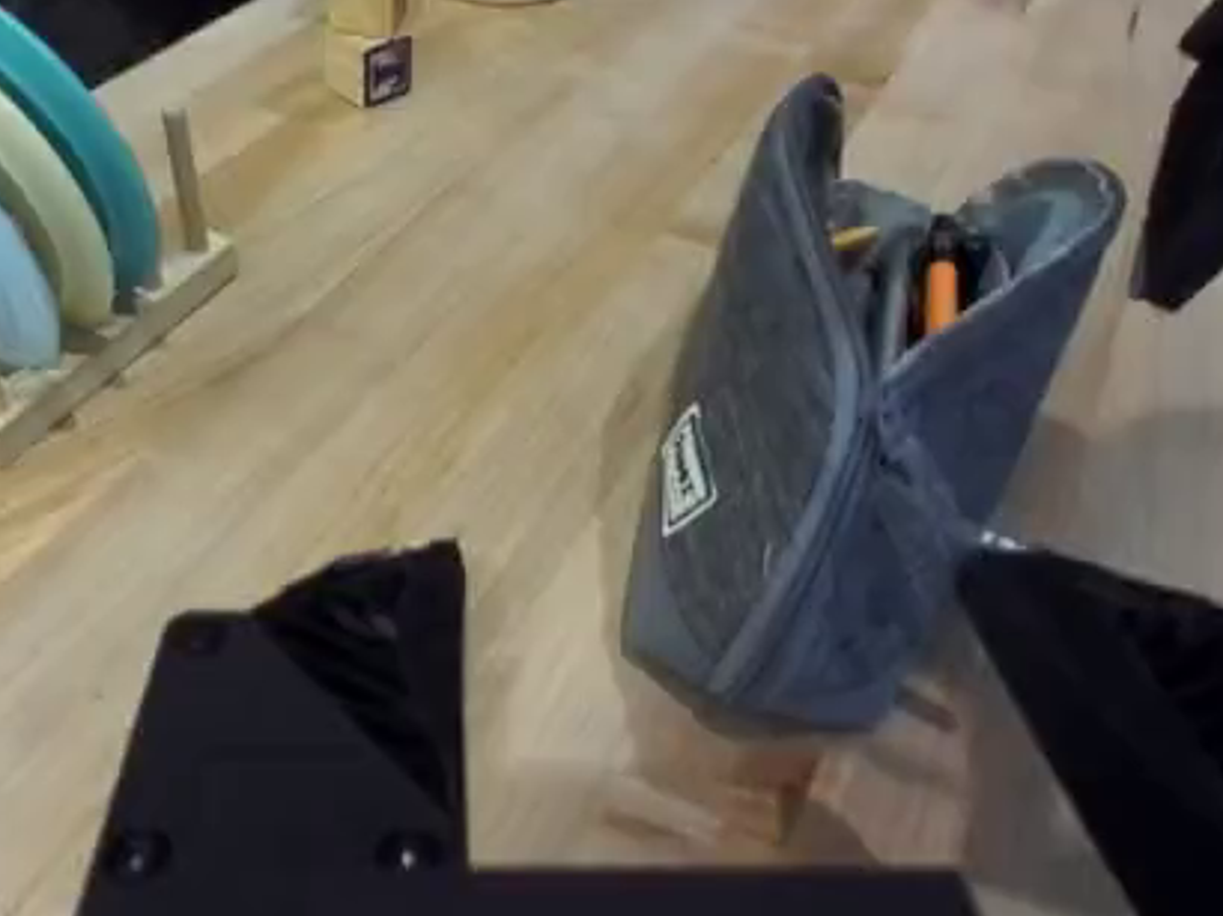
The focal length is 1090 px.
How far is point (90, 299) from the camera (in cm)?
34.6
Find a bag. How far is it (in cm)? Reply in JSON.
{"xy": [869, 452], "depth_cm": 25.9}
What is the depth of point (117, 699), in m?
0.30
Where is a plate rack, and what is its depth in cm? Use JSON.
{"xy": [19, 422], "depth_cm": 34.9}
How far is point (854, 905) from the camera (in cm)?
9.0
